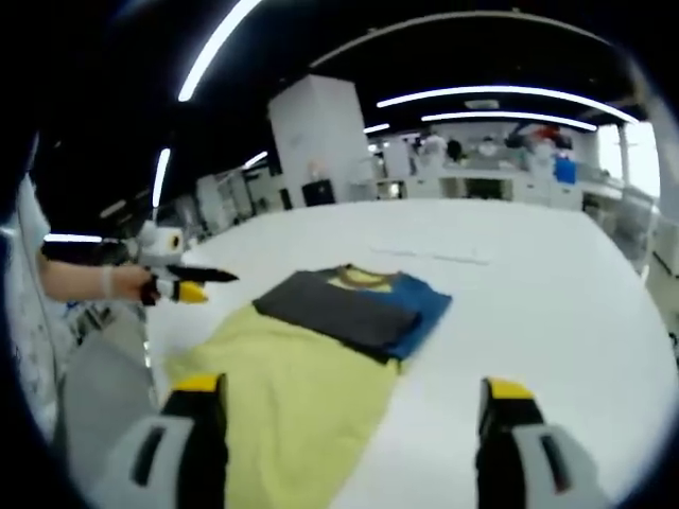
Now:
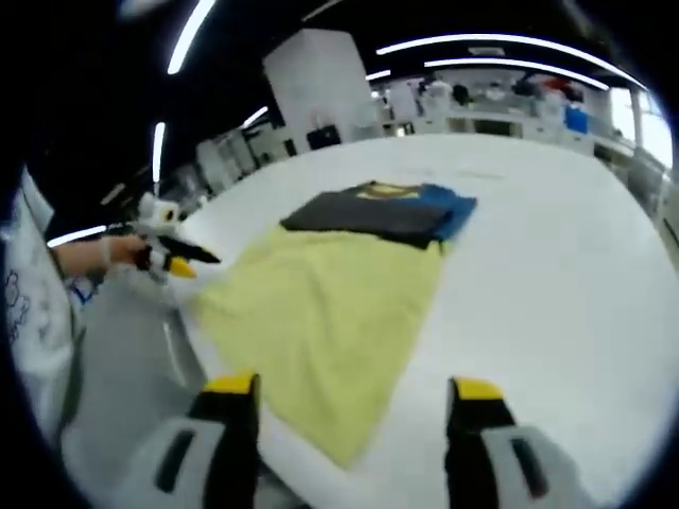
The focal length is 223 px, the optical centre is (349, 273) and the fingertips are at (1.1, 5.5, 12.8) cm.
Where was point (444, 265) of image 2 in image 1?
[399, 388]
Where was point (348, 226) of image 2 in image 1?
[313, 325]
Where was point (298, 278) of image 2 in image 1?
[258, 376]
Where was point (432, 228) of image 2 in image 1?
[391, 343]
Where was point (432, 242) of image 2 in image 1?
[391, 359]
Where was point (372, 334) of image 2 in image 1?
[316, 456]
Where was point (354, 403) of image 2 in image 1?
out of view
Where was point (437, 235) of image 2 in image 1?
[395, 354]
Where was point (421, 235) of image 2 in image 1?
[380, 351]
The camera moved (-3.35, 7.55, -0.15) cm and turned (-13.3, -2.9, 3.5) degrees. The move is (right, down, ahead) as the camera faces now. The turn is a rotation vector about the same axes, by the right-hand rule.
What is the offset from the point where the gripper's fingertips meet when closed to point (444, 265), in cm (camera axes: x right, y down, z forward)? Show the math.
In image 1: (399, 388)
Lens distortion: too large to triangulate
Depth by eye ≈ 23.1 cm
Right of the camera ≈ 10.5 cm
Down from the camera ≈ -0.8 cm
Offset = (right, down, depth) − fingertips = (10.5, -0.8, 23.1) − (1.1, 5.5, 12.8) = (9.4, -6.3, 10.3) cm
Between the fingers? no
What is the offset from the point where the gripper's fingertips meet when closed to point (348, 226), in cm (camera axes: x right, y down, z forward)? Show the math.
In image 1: (313, 325)
Lens distortion: small
Corrected for the turn = (313, 325) rotated by (13.3, 2.9, -3.5) degrees = (327, 274)
Disparity in y = 274 − 226 = 48 px
Pixels from centre = 274 − 273 = 1 px
Depth = (focal length × move down − pixels from centre × move ahead) ÷ disparity = (223 × 7.55 − 1 × (-0.15)) ÷ 48 = (1683.65 − (-0.15)) ÷ 48 = 1683.8 ÷ 48 = 35.1 cm
Right of the camera = (x − centre x) × depth ÷ focal length = (348 − 349) × 35.1 ÷ 223 = -0.2 cm
Down from the camera = (y − centre y) × depth ÷ focal length = (226 − 273) × 35.1 ÷ 223 = -7.4 cm
Offset = (right, down, depth) − fingertips = (-0.2, -7.4, 35.1) − (1.1, 5.5, 12.8) = (-1.3, -12.9, 22.3) cm
Between the fingers? no
